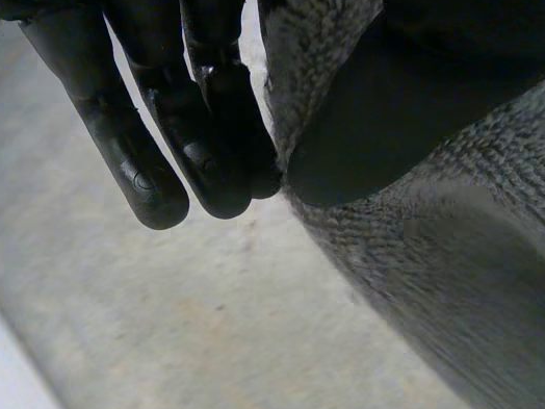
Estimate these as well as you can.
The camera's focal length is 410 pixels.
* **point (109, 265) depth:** 0.69 meters
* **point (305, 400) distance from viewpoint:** 0.54 meters
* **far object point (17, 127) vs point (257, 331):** Point (17, 127)
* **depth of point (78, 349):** 0.66 meters
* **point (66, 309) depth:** 0.69 meters
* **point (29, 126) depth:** 0.83 meters
